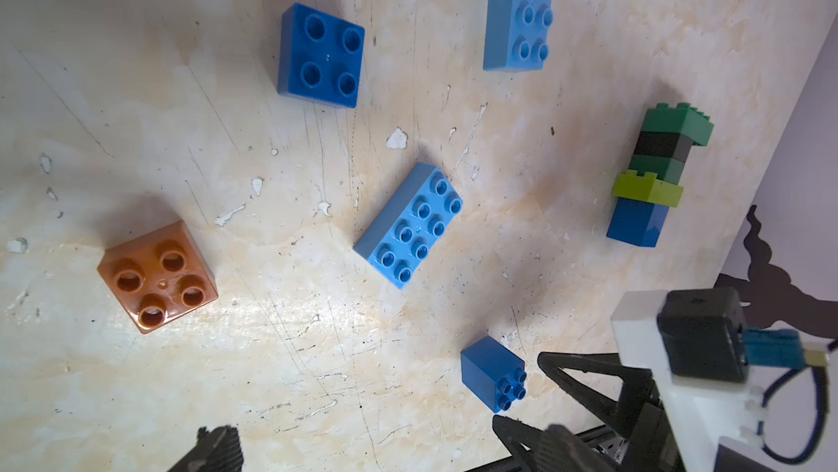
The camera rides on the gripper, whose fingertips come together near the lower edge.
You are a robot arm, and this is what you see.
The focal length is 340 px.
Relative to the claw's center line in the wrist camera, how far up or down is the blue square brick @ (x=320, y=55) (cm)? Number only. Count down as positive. -9.3
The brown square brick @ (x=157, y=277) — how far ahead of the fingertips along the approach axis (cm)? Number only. 5.6
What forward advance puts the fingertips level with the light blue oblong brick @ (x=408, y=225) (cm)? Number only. 11.6
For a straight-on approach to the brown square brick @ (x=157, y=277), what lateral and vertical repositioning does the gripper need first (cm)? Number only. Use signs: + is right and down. (-9.1, -1.8)
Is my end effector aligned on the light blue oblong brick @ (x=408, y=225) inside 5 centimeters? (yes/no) Yes.
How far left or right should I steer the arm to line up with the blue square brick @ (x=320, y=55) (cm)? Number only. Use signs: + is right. -2.7
